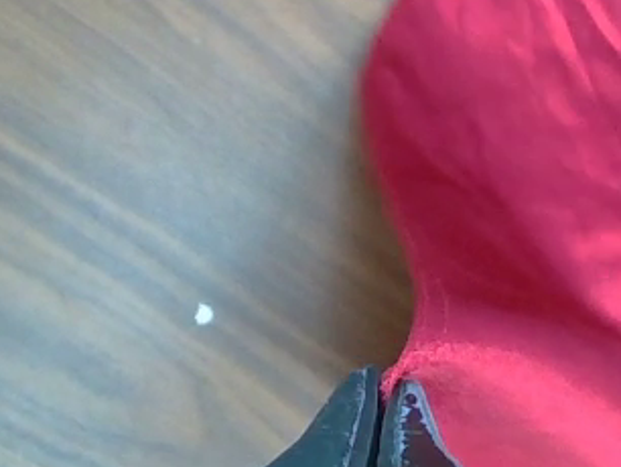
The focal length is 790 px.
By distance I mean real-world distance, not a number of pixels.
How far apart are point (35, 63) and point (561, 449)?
294 mm

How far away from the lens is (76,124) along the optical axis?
37.5cm

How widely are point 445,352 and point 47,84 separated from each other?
21.4 centimetres

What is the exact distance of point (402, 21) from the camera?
0.397m

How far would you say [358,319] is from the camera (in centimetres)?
37.4

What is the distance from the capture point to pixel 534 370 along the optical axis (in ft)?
1.147

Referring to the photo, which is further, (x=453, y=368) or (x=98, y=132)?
(x=98, y=132)

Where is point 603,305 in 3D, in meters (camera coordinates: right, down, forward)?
(0.137, 0.034, 0.354)

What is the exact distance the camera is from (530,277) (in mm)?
358

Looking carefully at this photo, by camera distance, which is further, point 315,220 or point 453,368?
point 315,220

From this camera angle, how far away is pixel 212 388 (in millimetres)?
362

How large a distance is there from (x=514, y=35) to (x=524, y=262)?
0.118m

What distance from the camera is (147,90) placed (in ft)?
1.249

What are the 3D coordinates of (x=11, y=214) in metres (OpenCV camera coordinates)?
(-0.128, -0.008, 0.365)

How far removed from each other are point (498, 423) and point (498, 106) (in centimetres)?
14.9

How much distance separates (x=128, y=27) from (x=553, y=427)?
268mm

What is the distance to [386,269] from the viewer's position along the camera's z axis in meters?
0.380

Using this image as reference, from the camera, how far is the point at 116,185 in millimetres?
372

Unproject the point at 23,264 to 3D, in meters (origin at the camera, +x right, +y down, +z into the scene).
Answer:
(-0.123, 0.014, 0.362)

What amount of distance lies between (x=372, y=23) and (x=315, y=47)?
3.2 centimetres
